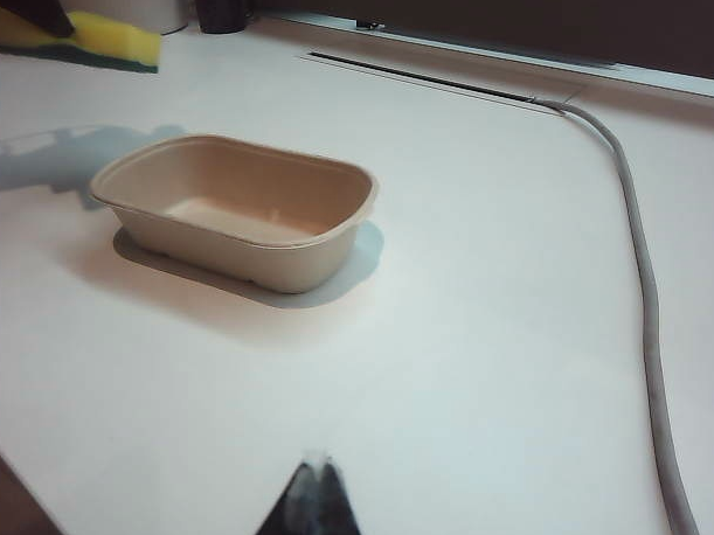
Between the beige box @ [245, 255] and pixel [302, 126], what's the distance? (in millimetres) 279 mm
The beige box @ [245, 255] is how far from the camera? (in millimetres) 305 mm
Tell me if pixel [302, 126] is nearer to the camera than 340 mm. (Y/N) N
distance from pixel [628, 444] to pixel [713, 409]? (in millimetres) 52 mm
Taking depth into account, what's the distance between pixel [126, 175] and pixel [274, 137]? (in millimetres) 184 mm
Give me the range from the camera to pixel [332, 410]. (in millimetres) 257 mm
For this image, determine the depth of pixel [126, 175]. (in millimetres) 373 mm
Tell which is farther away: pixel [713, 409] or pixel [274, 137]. pixel [274, 137]
